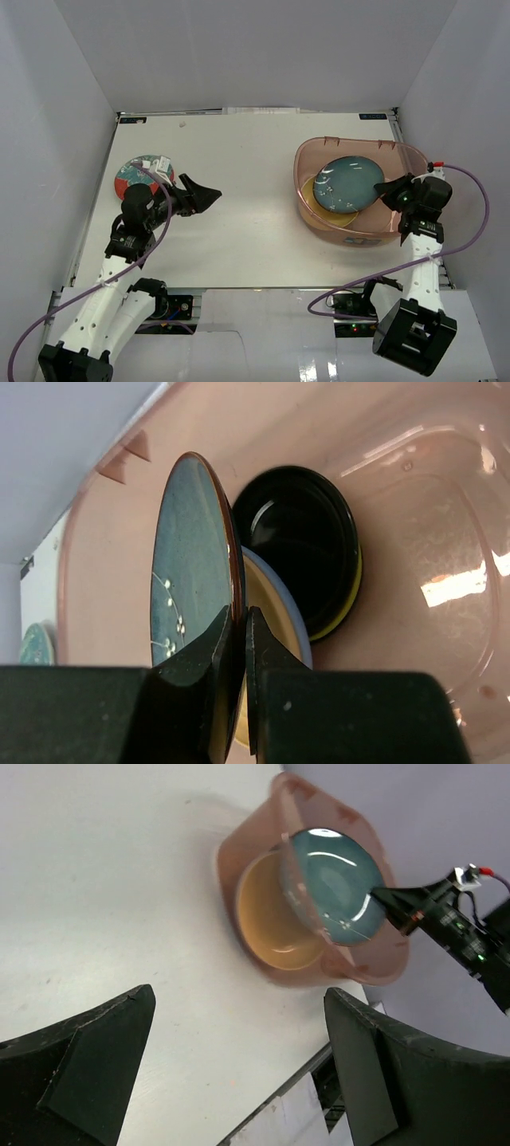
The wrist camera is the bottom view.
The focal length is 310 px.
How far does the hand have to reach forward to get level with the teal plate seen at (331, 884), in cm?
33.0cm
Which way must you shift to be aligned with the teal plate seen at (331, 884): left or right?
right
